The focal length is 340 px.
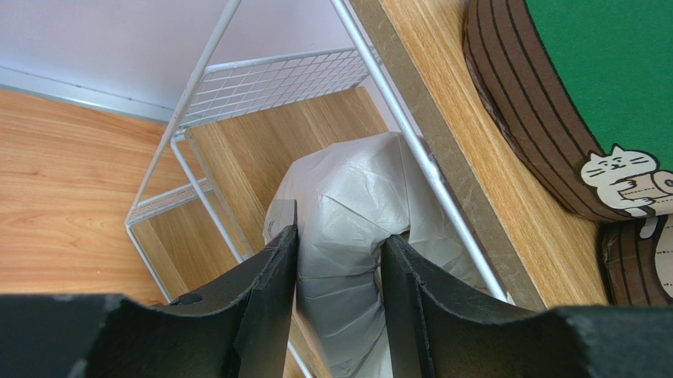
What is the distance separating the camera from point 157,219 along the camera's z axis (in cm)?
41.1

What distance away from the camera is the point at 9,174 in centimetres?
35.5

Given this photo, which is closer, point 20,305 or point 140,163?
point 20,305

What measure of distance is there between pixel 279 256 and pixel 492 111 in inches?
3.25

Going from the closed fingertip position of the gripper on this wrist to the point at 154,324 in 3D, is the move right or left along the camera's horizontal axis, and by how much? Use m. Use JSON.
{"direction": "left", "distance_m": 0.020}

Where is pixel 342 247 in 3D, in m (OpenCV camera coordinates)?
(0.000, 0.021, 0.127)

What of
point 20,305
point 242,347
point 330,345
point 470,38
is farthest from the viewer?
point 330,345

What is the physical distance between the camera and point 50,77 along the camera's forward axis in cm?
41.6

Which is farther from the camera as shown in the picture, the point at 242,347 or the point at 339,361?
the point at 339,361

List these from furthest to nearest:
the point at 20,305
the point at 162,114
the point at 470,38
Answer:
the point at 162,114 → the point at 470,38 → the point at 20,305

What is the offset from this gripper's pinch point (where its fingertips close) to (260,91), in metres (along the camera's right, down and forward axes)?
(-0.053, -0.086, 0.078)

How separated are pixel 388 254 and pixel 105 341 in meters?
0.096

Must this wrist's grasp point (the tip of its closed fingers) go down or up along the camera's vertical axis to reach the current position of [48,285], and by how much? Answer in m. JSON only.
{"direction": "down", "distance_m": 0.077}

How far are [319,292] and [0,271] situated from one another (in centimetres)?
38.1

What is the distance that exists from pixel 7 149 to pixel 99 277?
0.166m

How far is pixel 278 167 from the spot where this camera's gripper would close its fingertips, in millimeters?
122

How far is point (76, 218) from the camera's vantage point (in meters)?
0.376

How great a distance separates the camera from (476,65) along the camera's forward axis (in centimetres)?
11.1

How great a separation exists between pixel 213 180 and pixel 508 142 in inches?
7.08

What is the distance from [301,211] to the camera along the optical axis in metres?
0.136

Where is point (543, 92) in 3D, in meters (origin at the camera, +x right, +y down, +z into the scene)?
(0.059, -0.029, 0.099)

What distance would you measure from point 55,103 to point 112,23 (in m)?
0.129

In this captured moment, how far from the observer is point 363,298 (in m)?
0.134

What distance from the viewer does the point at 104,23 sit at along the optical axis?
0.352 meters

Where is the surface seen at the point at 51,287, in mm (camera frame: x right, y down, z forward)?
(-297, 98, 346)

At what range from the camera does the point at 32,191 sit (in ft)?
1.185
